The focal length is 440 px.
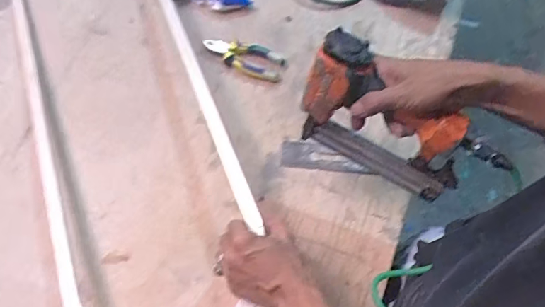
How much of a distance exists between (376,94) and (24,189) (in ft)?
1.977

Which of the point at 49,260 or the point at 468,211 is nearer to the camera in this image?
the point at 468,211

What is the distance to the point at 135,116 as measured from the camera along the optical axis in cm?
78.3

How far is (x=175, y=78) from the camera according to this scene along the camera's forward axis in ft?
2.468

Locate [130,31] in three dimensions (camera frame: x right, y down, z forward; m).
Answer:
(-0.256, -0.221, 0.796)

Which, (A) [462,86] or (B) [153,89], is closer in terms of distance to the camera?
(A) [462,86]

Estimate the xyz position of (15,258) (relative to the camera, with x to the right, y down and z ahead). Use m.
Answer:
(-0.412, 0.168, 0.705)

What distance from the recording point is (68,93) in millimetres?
796

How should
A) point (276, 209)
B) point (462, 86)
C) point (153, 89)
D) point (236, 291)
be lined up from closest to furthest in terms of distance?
point (462, 86) → point (236, 291) → point (276, 209) → point (153, 89)

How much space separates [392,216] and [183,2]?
0.525 metres

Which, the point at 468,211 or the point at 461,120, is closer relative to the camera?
the point at 461,120

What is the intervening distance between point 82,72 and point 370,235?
580 mm

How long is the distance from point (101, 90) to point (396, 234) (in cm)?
56.0

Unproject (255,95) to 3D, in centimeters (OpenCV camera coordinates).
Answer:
(-2.9, -9.8, 74.9)

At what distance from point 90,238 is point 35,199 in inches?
5.09

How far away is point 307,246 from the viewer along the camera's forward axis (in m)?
0.661

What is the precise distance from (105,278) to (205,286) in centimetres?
15.7

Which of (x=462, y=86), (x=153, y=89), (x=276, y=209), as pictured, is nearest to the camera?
(x=462, y=86)

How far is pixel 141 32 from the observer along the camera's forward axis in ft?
2.608

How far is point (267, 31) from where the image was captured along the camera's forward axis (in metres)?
0.757

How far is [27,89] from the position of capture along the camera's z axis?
81.9 centimetres

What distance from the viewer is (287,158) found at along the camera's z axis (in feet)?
2.364

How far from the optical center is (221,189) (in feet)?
2.348
